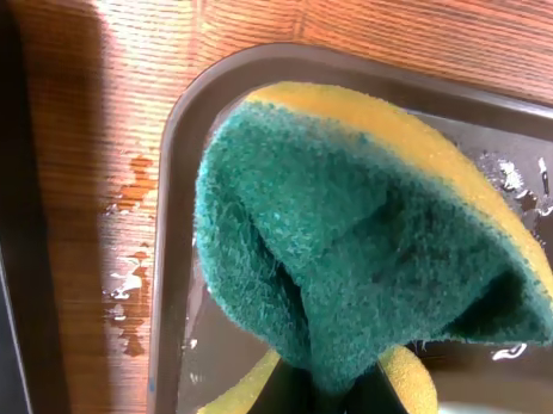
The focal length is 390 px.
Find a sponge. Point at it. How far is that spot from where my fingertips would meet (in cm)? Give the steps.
Where the fingertips would meet: pixel (328, 352), depth ≈ 9.5 cm
Sponge: pixel (369, 251), depth ≈ 6.2 cm
Ahead = object depth − fingertip depth = 6.2 − 9.5 = -3.3 cm
Right of the fingertips ≈ 0.7 cm
Down from the fingertips ≈ -2.8 cm
Straight-line distance = √(ahead² + right² + down²) = √((-3.3)² + 0.7² + (-2.8)²) = 4.4 cm
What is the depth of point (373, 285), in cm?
6.3
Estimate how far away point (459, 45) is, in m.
0.158
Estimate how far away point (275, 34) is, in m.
0.146
